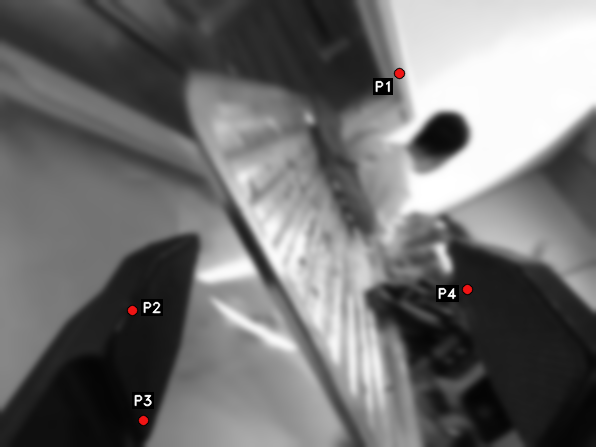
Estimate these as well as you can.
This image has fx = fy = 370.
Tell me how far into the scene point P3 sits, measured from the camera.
6.7 centimeters
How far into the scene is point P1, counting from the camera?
31.5 centimeters
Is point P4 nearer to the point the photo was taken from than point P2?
no
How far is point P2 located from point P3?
2.1 centimeters
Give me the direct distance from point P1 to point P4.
27.0 centimeters
